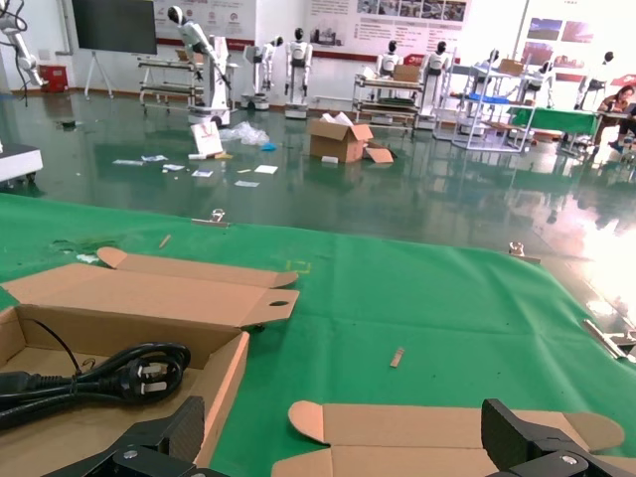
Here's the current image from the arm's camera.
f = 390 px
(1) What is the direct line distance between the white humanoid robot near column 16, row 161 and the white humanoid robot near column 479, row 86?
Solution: ~511.9 centimeters
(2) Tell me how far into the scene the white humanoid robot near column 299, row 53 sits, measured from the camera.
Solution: ~558.2 centimeters
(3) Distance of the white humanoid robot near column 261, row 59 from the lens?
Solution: ~572.0 centimeters
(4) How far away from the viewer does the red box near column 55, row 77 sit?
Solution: ~542.0 centimeters
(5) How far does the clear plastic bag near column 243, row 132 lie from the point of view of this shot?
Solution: ~481.1 centimeters
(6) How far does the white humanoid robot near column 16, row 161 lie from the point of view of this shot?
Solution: ~252.4 centimeters
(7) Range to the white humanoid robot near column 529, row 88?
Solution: ~489.2 centimeters
